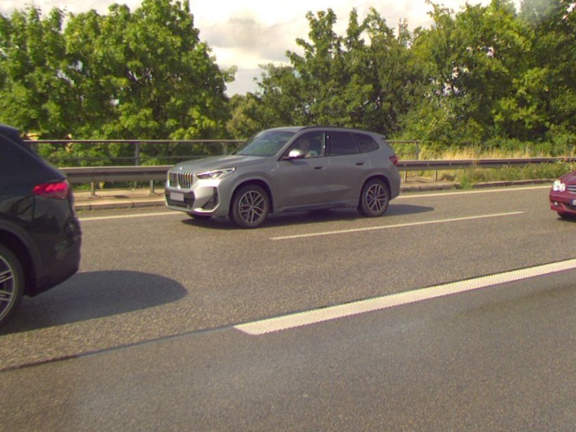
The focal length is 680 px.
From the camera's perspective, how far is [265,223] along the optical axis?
36.1 ft

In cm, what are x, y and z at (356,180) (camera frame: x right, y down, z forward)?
(124, -61, 1206)

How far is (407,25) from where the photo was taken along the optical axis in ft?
113

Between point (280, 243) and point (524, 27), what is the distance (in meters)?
24.0

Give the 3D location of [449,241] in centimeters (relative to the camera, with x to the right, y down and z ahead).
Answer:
(225, 33, 948)

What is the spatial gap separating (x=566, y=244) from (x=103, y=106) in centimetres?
2011

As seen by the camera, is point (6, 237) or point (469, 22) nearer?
point (6, 237)

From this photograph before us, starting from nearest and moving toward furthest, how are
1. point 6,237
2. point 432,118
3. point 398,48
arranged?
point 6,237
point 432,118
point 398,48

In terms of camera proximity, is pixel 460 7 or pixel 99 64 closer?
pixel 99 64

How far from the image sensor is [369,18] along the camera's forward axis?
27905 mm

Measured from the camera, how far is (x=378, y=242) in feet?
30.5

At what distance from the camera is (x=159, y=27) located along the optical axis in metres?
21.1

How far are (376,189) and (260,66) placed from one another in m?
18.8

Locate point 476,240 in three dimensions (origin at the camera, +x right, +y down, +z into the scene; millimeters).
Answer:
(2649, 327, 9498)

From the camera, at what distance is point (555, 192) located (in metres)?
11.9

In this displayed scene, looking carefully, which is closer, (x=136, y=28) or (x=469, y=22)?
(x=136, y=28)

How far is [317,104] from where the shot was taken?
85.4ft

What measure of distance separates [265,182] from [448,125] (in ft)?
56.9

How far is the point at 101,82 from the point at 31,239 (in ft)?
52.5

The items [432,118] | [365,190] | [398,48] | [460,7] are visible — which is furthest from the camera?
[460,7]

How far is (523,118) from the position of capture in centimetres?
3082

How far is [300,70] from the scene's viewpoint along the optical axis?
26393mm

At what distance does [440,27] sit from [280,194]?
62.0ft
